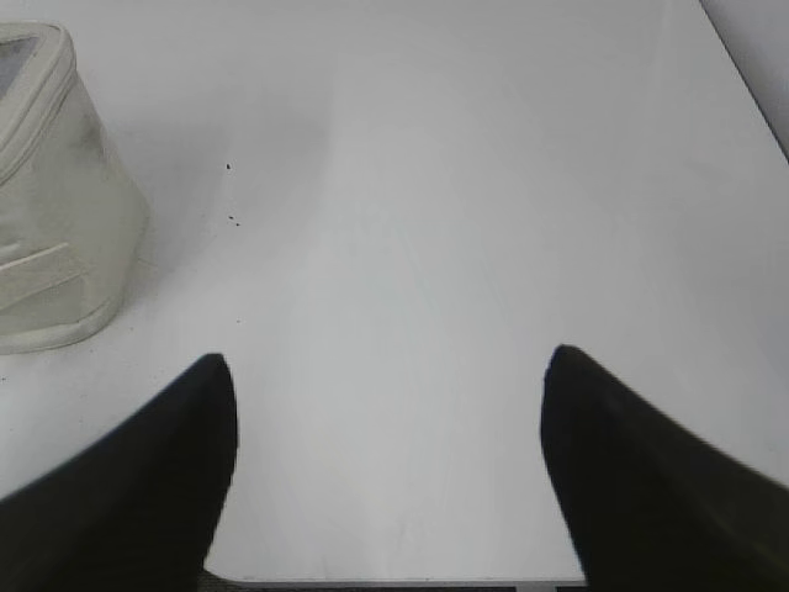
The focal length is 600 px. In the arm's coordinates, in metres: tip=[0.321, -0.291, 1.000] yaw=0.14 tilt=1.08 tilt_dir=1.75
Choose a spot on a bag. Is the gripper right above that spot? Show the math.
Bag: pixel (56, 210)
Where the gripper would land: below the image
Gap right in the image ≈ -0.198 m
Gap up in the image ≈ 0.192 m
Image right, in the arm's axes = (cos(yaw), sin(yaw)) = (cos(0.14), sin(0.14)) = (0.990, 0.140)
Image up, in the arm's axes = (-sin(yaw), cos(yaw)) = (-0.140, 0.990)
Move = gap right × image right + gap up × image up = -0.198 × (0.990, 0.140) + 0.192 × (-0.140, 0.990) = (-0.223, 0.162) m
Target = tip + move = (0.321, -0.291) + (-0.223, 0.162) = (0.098, -0.129) m
Length of the move = √((-0.223)² + 0.162²) = 0.276 m
Lined up (within 0.02 m)? 0.276 ≥ 0.02, so no
